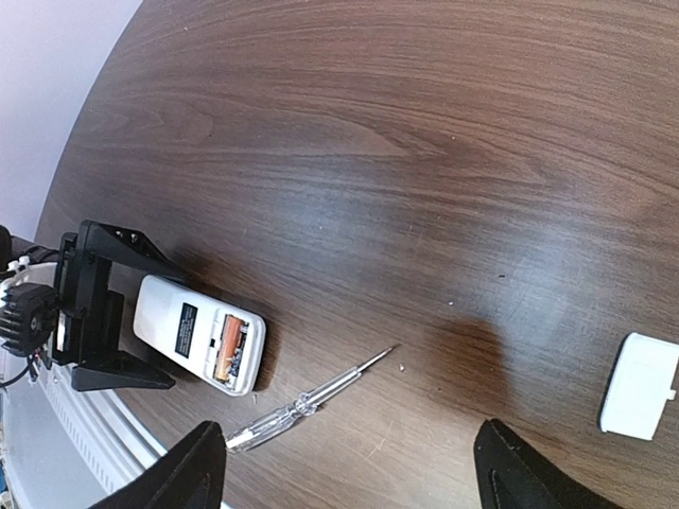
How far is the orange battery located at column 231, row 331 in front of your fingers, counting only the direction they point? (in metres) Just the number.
0.115
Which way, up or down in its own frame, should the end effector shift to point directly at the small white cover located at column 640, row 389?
down
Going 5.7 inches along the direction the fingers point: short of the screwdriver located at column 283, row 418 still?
no
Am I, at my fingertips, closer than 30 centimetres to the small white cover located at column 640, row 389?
yes
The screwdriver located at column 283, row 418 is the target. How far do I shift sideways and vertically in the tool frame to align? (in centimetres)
left: 3.9; down: 8.5
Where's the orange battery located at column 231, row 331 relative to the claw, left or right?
left
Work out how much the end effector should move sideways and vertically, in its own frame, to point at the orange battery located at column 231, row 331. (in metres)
left: 0.073; down: 0.045
